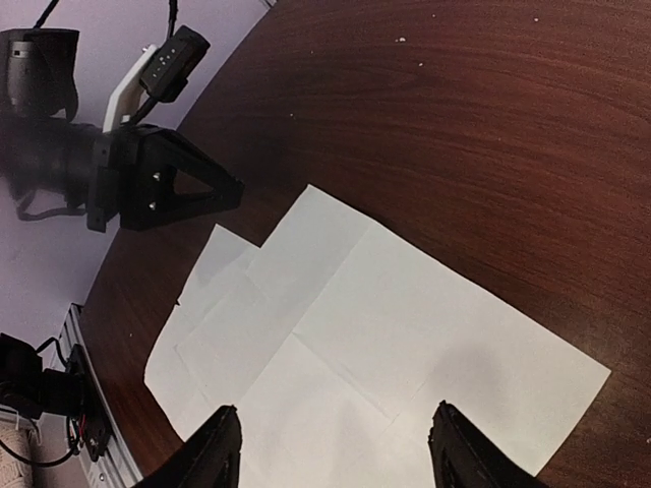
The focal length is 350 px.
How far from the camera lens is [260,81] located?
422mm

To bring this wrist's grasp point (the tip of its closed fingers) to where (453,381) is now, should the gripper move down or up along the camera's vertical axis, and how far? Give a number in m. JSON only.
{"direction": "down", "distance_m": 0.023}

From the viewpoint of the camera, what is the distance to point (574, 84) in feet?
0.635

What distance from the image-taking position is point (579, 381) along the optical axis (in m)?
0.135

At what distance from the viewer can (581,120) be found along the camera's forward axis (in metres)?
0.183

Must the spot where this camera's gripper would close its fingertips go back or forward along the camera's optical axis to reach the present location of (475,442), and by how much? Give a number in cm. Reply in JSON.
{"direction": "back", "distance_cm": 2.5}

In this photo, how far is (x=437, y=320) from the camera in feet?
0.625

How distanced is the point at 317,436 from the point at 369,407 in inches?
1.63

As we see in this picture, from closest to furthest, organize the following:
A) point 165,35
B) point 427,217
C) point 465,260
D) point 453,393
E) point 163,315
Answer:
point 453,393
point 465,260
point 427,217
point 163,315
point 165,35

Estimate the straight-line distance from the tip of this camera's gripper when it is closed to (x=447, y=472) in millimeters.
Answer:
35

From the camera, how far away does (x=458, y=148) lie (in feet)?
0.748

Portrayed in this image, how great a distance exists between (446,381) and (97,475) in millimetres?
443

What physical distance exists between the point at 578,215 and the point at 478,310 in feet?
0.276

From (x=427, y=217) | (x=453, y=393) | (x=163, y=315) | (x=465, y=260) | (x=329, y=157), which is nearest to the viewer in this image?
(x=453, y=393)

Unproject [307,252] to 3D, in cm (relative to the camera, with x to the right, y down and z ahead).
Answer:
(-1.7, 0.8, 26.1)

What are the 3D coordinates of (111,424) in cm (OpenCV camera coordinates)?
(-26.7, 22.3, 32.1)

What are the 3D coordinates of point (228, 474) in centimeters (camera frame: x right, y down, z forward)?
(-2.8, 6.5, 7.8)

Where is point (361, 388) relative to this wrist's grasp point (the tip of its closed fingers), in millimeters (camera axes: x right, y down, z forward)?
(17, 35, 105)

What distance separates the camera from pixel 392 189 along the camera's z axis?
0.245 m

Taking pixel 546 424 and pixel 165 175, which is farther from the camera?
pixel 165 175

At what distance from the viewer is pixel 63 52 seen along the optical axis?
162mm

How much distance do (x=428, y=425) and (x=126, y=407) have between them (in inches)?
13.17

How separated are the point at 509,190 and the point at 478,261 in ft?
0.168

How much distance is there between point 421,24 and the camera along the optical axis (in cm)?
30.6

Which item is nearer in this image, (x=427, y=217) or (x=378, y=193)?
(x=427, y=217)

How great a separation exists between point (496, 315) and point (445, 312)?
31 mm

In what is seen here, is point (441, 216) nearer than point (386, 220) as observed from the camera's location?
Yes
